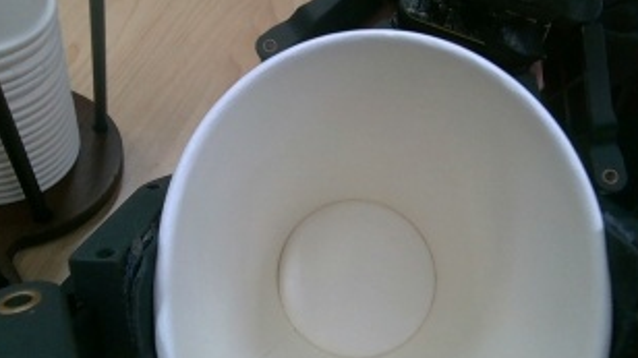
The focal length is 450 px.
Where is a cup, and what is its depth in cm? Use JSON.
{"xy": [371, 257], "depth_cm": 11.6}
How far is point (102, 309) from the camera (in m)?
0.065
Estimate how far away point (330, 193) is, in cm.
11.1
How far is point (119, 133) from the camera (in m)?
0.259
